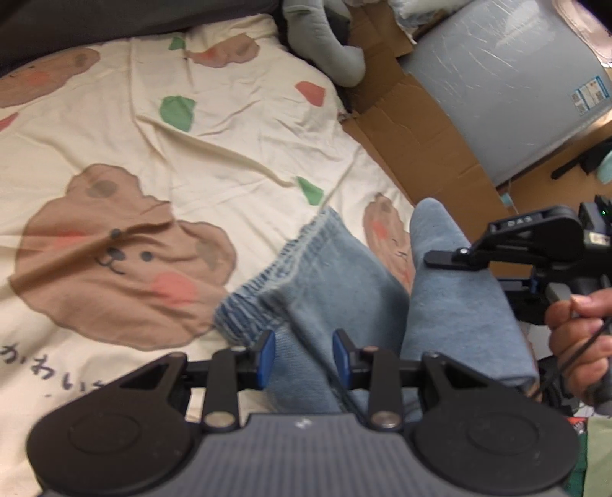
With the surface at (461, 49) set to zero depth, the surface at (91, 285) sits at -260 mm.
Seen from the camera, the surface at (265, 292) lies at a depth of 211 mm.
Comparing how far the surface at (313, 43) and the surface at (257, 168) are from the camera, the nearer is the surface at (257, 168).
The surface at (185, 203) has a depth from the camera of 263 mm.
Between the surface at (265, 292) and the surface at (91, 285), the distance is 143 mm.
